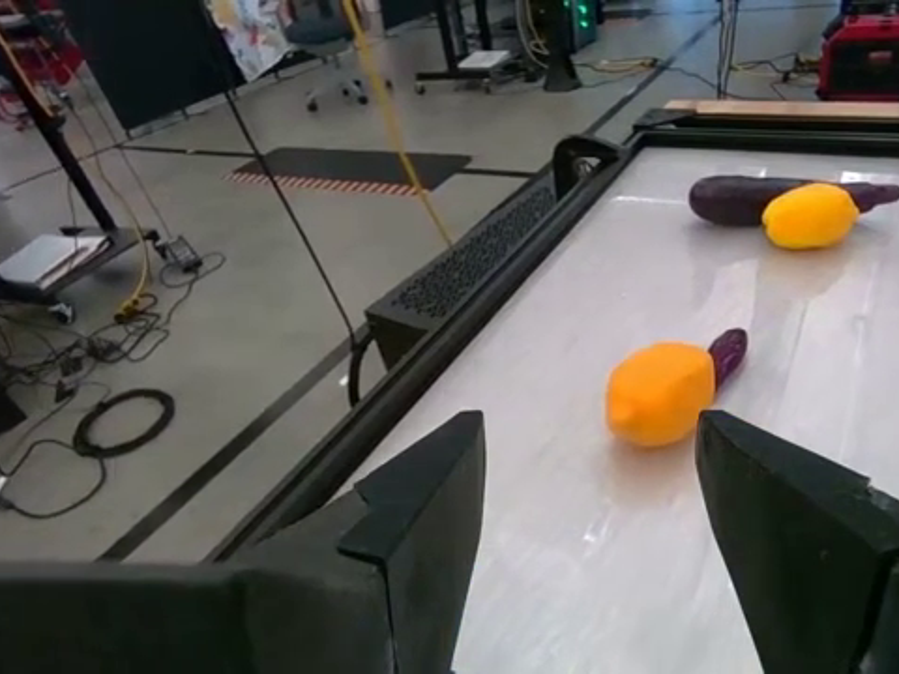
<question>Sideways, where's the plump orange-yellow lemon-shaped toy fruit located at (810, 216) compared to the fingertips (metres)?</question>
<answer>Roughly 0.20 metres to the right.</answer>
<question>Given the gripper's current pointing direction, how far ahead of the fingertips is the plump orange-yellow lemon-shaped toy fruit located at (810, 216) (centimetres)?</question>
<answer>37 centimetres in the pointing direction.</answer>
